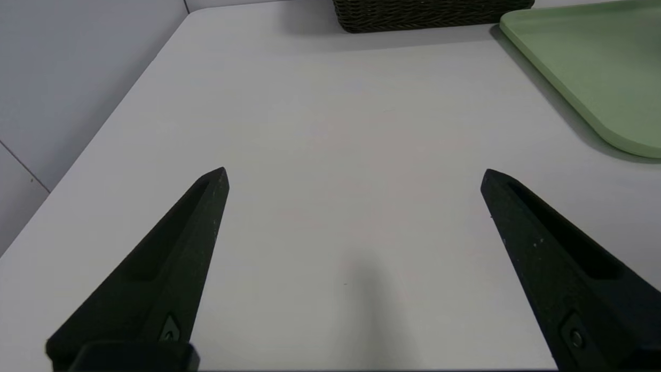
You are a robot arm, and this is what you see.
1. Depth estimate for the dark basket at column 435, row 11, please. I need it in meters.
about 0.418 m
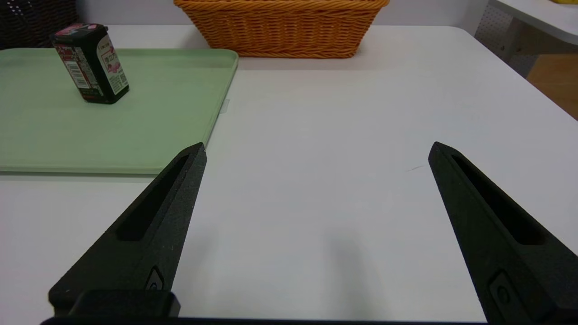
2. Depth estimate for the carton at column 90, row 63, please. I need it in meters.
about 0.316 m
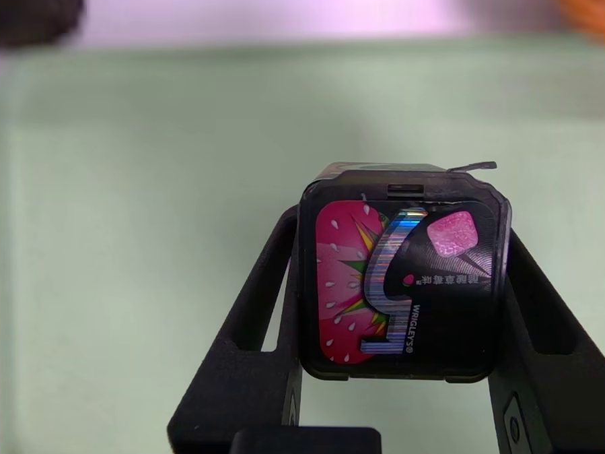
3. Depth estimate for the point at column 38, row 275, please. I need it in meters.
about 0.292 m
